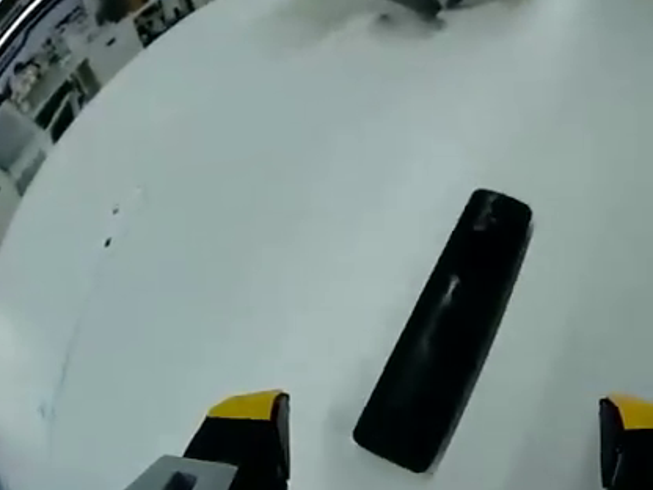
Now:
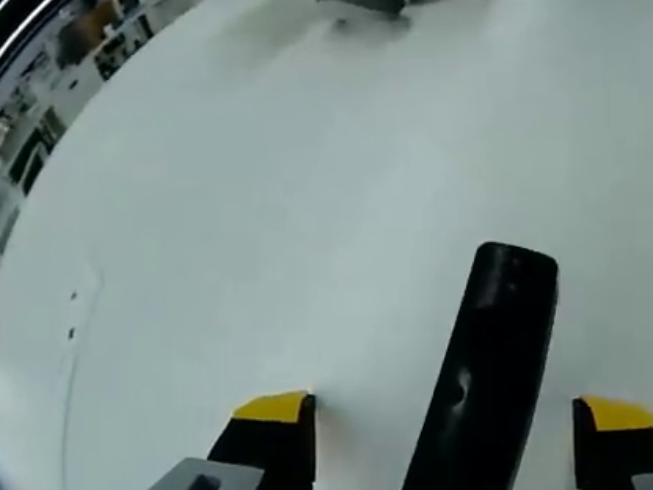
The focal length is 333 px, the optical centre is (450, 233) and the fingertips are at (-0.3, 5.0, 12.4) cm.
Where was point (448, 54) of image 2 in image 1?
[475, 53]
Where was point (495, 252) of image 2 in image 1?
[487, 197]
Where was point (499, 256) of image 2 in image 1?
[490, 200]
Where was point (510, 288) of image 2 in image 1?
[493, 220]
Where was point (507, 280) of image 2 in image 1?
[492, 214]
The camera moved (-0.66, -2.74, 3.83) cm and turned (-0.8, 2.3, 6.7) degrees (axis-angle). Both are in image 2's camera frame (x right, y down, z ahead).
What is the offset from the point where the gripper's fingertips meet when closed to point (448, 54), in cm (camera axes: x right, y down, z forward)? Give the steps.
In image 1: (475, 53)
Lens distortion: too large to triangulate
Depth by eye ≈ 24.9 cm
Right of the camera ≈ -0.2 cm
Down from the camera ≈ -14.9 cm
From the fingertips = (right, down, depth) − fingertips = (-0.2, -14.9, 24.9) − (-0.3, 5.0, 12.4) = (0.1, -19.9, 12.5) cm
Between the fingers? no
